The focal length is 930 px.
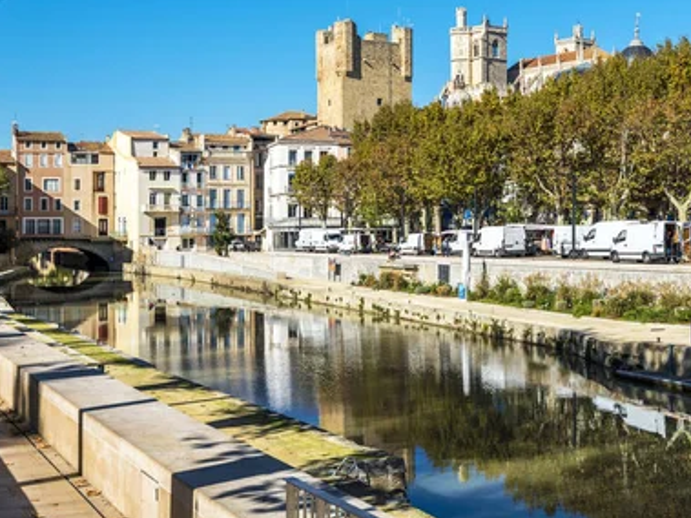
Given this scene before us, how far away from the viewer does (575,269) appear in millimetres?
38461

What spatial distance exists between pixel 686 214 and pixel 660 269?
719 inches

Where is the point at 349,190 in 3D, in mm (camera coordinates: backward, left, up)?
(-76339, -321, 5641)

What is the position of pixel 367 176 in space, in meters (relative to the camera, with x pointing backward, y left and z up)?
(-71.38, -1.70, 6.41)

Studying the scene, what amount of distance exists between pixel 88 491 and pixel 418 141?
2303 inches

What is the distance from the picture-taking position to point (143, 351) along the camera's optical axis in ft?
117

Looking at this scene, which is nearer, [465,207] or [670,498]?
[670,498]

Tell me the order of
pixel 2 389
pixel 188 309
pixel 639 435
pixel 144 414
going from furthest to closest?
pixel 188 309 > pixel 639 435 > pixel 2 389 > pixel 144 414

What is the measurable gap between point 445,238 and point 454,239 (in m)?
1.78

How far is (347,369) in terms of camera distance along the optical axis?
2955 centimetres

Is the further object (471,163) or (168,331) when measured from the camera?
(471,163)

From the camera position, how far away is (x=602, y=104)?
2135 inches

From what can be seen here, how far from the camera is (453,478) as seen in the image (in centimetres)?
1706

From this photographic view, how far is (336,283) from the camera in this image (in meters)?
57.3

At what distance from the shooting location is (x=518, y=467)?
1780 cm

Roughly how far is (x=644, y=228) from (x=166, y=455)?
124 feet

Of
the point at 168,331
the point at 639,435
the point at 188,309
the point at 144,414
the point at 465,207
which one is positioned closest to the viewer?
the point at 144,414

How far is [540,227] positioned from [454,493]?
41499 millimetres

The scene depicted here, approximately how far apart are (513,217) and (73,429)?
2396 inches

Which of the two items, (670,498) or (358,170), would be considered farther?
(358,170)

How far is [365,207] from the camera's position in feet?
247

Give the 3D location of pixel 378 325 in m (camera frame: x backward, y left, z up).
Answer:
(-41.58, -1.48, -2.98)

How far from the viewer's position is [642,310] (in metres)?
33.2
